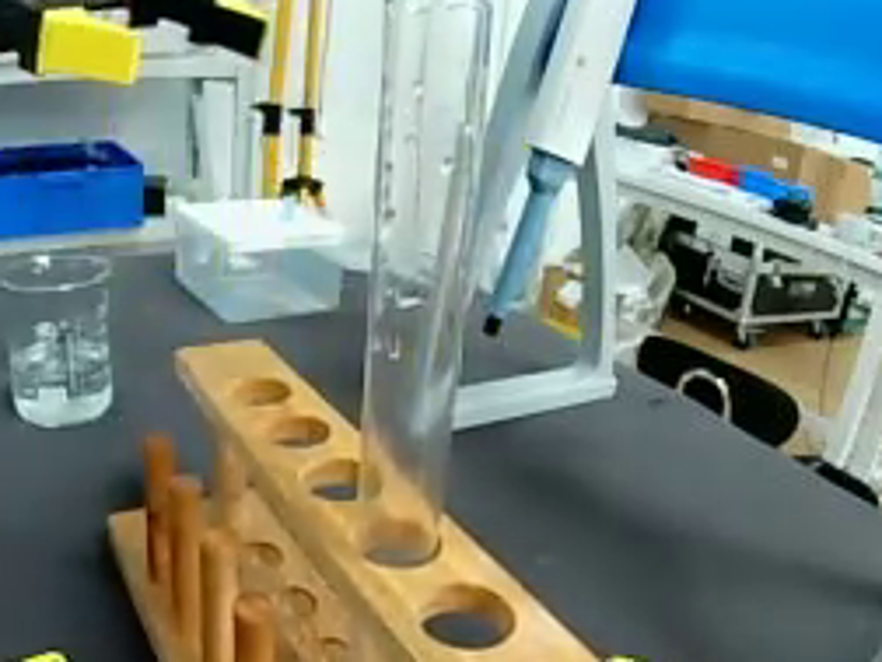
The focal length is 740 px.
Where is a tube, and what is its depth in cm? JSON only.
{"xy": [439, 36], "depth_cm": 11.8}
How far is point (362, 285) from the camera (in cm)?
64.1
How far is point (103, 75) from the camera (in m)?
0.256
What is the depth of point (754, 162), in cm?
269.6
